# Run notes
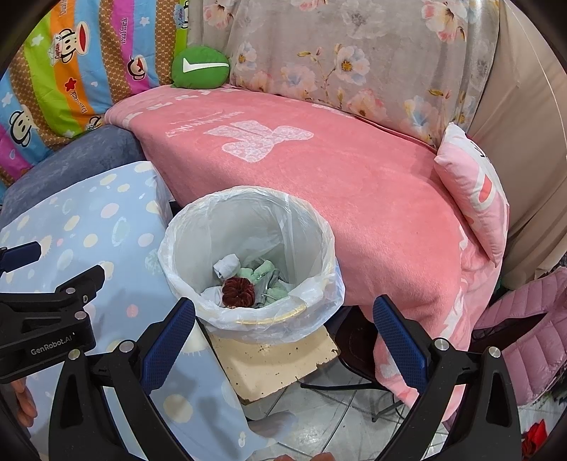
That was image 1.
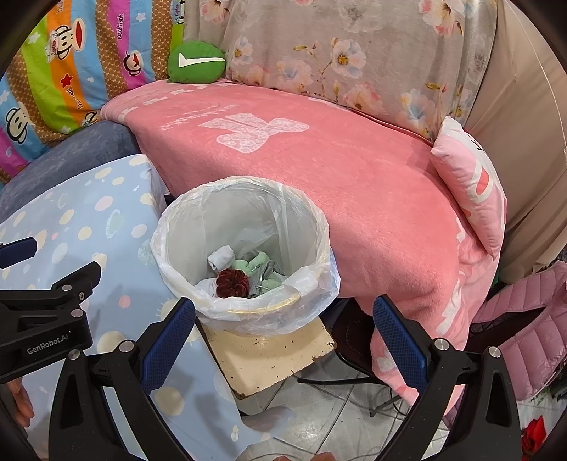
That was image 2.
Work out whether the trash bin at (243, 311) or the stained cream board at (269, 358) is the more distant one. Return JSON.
{"value": "stained cream board"}
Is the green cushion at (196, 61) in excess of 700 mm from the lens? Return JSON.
{"value": true}
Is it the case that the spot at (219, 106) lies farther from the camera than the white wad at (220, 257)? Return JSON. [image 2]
{"value": true}
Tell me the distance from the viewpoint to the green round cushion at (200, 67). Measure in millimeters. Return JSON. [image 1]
{"value_mm": 890}
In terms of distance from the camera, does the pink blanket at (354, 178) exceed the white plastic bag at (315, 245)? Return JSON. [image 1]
{"value": true}
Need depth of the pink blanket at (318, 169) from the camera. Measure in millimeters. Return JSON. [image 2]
{"value_mm": 427}
